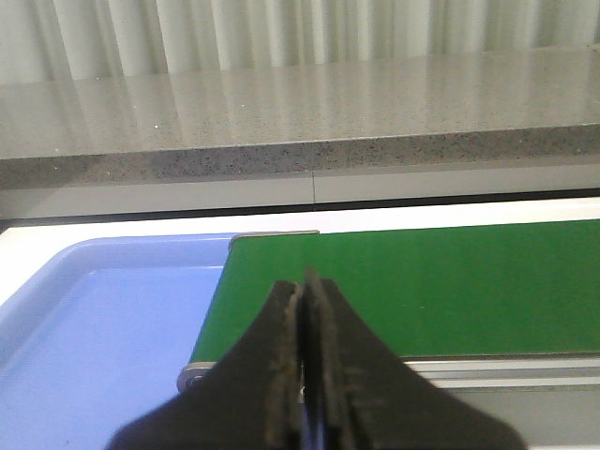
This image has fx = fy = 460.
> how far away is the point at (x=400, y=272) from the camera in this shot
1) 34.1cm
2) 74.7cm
1
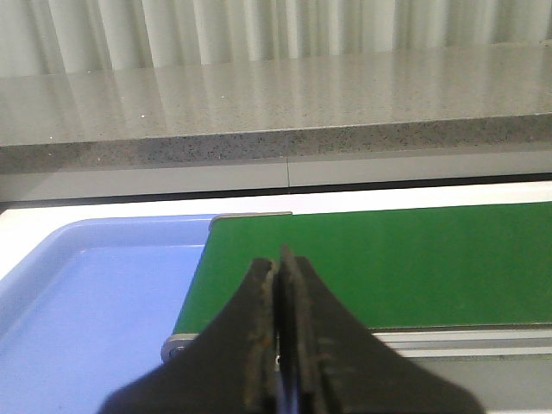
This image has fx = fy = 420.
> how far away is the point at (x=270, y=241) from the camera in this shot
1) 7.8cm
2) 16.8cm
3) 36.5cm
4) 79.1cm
3
